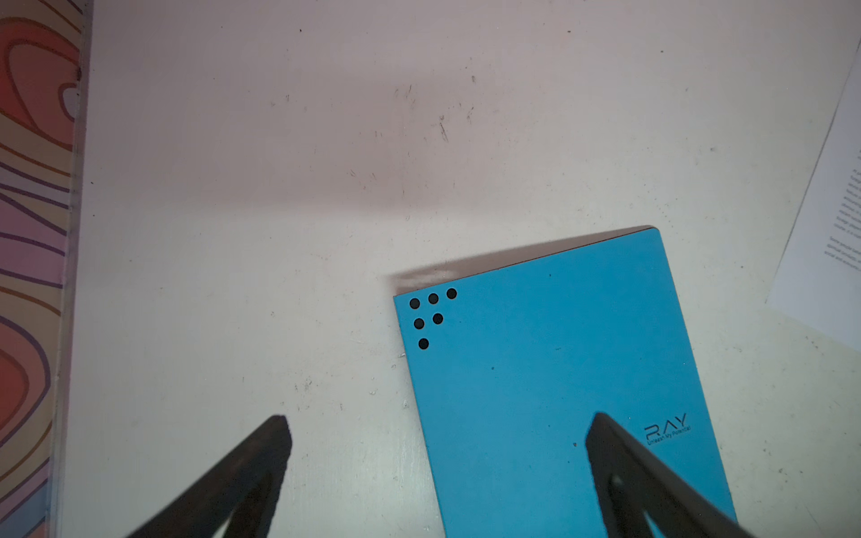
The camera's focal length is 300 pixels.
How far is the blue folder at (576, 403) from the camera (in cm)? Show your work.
Real span ≈ 22.9 cm
Edge pixels: (425, 444), (697, 372)
Apparent span = √((697 − 425)² + (444 − 372)²) = 281 px
Distance from the camera = focal length × real span / apparent span = 300 × 22.9 / 281 = 24.4 cm
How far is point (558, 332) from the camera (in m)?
0.239
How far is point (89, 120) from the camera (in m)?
0.255
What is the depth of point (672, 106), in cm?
26.9
